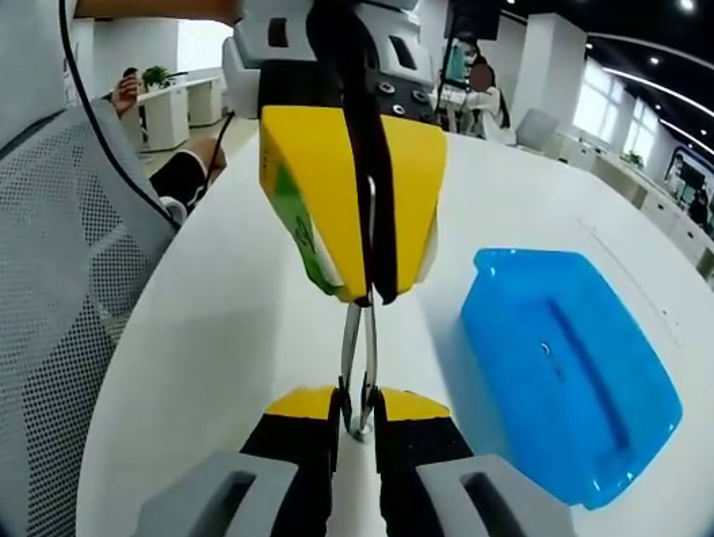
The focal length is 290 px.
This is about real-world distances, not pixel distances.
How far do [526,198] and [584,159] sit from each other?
295.2 cm

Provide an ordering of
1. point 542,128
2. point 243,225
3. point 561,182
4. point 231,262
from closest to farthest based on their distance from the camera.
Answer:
point 231,262
point 243,225
point 561,182
point 542,128

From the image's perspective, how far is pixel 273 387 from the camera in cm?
14.3

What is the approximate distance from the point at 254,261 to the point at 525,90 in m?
4.551

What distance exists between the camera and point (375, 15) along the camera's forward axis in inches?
3.54

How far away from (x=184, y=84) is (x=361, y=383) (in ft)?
12.346

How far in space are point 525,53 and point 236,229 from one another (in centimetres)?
476.8

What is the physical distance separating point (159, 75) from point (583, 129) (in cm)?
624.2

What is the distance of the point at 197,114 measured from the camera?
3048 millimetres

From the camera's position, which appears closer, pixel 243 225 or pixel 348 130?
pixel 348 130

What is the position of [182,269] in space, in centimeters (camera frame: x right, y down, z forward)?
(-14.0, 0.1, 20.1)

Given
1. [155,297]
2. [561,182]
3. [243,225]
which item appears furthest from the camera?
[561,182]

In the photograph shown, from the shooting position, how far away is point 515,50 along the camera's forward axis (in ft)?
9.658

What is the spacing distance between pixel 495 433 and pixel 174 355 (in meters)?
0.195

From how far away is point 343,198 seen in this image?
0.064 metres

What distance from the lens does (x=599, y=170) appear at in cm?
200.7

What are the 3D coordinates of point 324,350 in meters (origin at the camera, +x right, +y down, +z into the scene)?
(-0.020, 0.049, 0.167)

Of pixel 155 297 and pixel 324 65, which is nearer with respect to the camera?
pixel 324 65

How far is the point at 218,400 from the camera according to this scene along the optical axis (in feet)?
0.427

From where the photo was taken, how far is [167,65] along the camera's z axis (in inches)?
114.06

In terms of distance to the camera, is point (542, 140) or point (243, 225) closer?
point (243, 225)

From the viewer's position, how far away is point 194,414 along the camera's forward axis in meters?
0.120

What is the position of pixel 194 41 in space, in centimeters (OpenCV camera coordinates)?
(-255.9, -350.3, 285.7)
